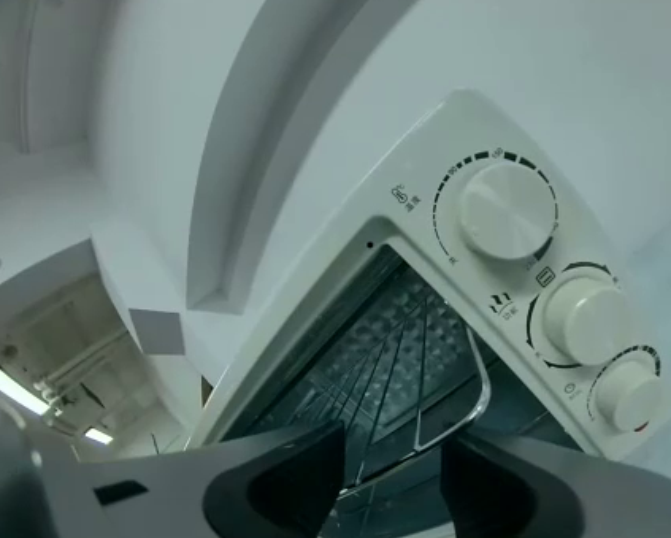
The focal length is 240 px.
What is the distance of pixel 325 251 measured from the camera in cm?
11.6

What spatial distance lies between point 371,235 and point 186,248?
2.462 feet

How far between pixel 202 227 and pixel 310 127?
393 mm

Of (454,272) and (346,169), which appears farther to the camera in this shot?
(346,169)

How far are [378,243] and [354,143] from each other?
42.9 cm

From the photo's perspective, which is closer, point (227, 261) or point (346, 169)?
point (346, 169)

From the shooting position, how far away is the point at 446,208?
3.62 inches

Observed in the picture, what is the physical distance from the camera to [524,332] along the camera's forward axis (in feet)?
0.271

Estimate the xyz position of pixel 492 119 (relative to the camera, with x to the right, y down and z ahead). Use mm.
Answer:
(60, -64, 79)

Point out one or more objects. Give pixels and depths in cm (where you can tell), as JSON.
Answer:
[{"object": "wire rack", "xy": [406, 353]}, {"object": "knobs", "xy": [571, 319], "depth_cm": 6.3}]

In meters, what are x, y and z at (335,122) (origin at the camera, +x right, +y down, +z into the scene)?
(-0.010, -0.301, 0.476)

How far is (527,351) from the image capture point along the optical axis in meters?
0.082

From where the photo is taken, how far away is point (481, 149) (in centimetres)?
8.3

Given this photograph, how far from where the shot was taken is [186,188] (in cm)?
59.1

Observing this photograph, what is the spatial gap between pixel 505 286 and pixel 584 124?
40.5 cm

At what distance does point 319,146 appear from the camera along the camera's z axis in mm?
514

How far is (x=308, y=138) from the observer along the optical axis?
523mm

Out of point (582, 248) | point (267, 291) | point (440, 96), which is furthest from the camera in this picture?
point (267, 291)
